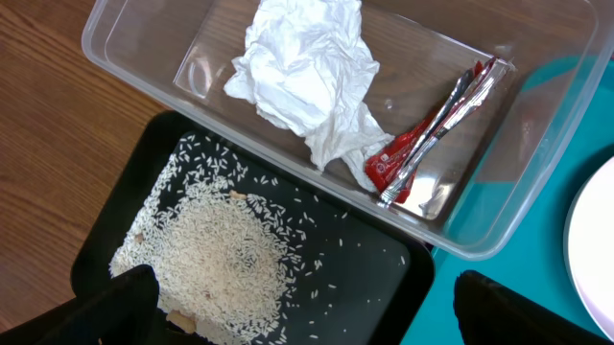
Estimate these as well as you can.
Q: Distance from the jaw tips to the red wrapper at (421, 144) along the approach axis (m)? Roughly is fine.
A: 0.16 m
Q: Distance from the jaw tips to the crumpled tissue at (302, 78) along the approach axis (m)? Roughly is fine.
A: 0.21 m
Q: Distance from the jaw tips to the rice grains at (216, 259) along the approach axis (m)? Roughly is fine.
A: 0.16 m
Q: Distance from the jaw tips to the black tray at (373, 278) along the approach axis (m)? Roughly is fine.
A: 0.14 m
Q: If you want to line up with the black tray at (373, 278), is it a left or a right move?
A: Right
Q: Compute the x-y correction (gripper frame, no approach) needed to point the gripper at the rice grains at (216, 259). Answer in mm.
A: 87 mm to the left / 131 mm down
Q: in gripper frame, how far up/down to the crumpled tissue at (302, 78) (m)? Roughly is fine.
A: 0.03 m up
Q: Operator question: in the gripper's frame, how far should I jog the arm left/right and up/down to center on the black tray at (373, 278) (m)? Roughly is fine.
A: 0.06 m to the right / 0.13 m down
